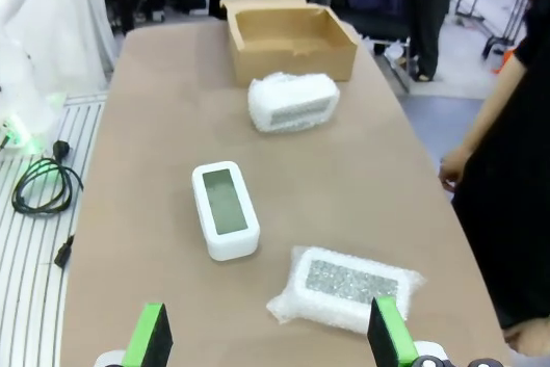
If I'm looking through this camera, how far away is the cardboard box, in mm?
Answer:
Around 859 mm
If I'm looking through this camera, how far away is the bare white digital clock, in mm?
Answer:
Around 485 mm
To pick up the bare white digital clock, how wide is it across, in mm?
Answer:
Around 72 mm
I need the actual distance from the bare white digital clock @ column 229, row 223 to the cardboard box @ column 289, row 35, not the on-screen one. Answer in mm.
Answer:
Around 581 mm
